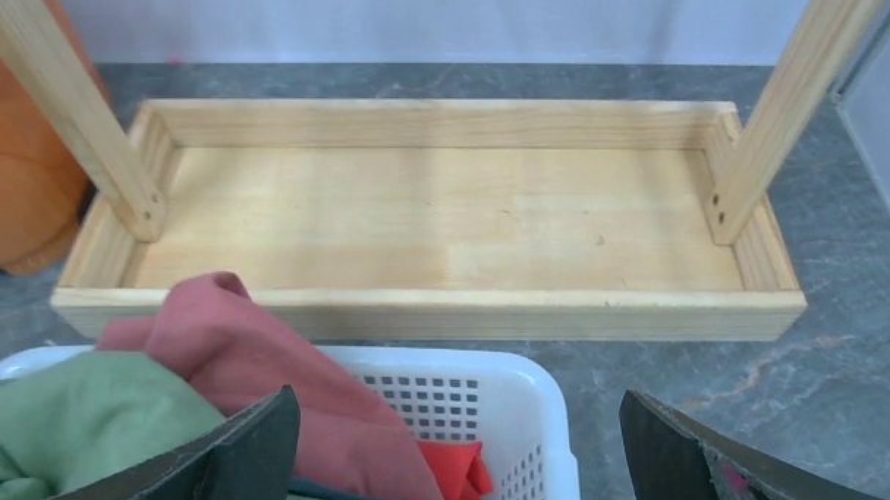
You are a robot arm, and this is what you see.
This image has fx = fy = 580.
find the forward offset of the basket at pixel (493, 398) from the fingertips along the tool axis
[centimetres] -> I'd say 11.6cm.
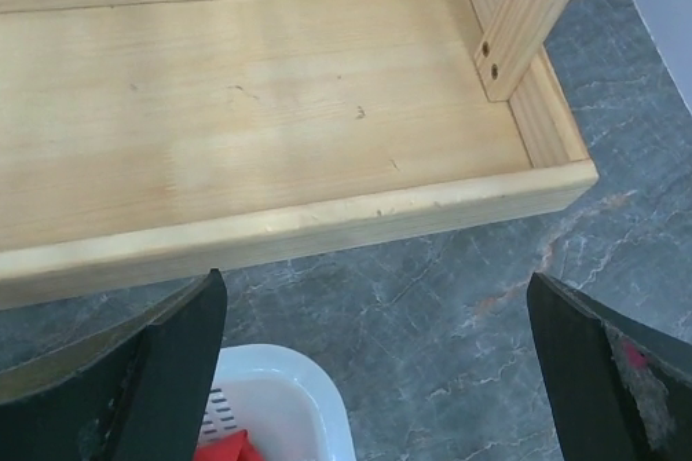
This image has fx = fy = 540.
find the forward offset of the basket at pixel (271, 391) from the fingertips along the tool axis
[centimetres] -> I'd say 1.3cm.
